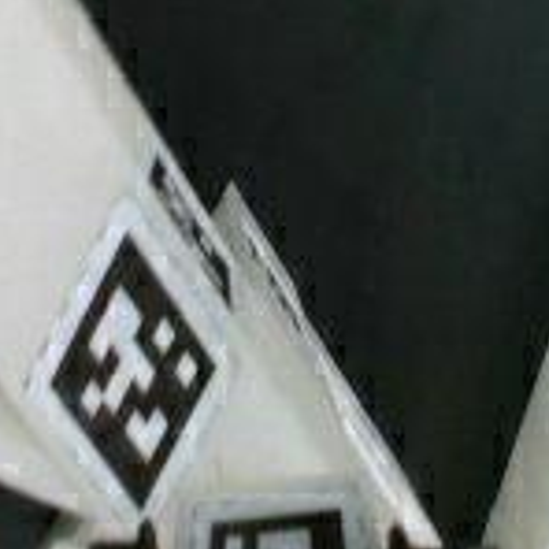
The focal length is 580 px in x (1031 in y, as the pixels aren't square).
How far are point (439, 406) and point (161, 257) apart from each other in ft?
0.481

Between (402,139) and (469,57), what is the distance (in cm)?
2.6

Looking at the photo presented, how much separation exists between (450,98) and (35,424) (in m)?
0.150

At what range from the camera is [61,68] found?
0.291 feet

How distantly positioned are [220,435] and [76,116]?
3.8 cm

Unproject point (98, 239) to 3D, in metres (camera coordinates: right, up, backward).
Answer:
(-0.028, 0.003, -0.093)

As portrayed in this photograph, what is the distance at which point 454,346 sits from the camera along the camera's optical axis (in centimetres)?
21.3

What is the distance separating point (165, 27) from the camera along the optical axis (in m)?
0.182

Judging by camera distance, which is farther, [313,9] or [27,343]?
[313,9]

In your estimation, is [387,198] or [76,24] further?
[387,198]

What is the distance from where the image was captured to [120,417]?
9.8cm

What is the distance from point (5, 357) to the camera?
0.094 m

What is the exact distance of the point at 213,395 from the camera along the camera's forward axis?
99 millimetres

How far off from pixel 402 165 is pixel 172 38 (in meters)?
0.080

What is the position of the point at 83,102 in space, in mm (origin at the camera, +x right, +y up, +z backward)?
(-30, 15, -90)

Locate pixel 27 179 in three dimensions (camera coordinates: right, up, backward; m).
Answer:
(-0.039, 0.008, -0.090)

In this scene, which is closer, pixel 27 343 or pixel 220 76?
pixel 27 343

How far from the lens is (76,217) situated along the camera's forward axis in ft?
0.302

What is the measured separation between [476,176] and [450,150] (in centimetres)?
1.1

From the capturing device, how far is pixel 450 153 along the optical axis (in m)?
0.202

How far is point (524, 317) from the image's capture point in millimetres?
215
